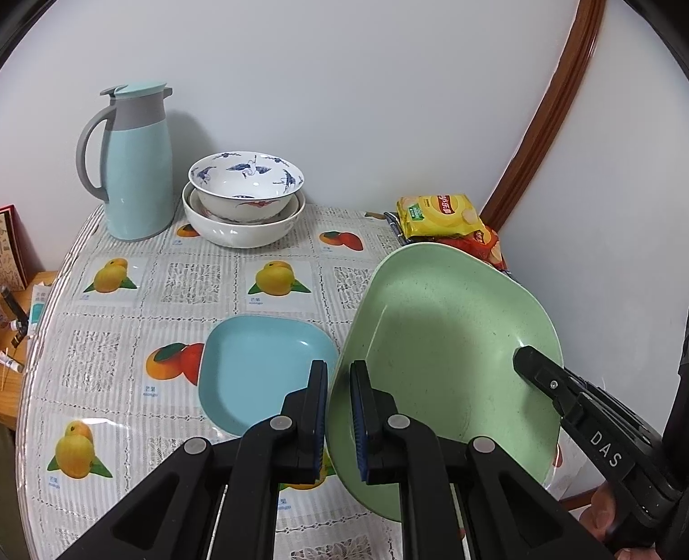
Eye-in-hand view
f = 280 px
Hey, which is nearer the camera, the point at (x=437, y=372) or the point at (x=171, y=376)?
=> The point at (x=437, y=372)
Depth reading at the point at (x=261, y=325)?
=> 297mm
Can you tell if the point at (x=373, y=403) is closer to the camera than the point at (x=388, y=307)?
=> Yes
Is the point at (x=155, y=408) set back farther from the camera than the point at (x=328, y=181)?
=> No
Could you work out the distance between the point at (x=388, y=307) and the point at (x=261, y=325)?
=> 192mm
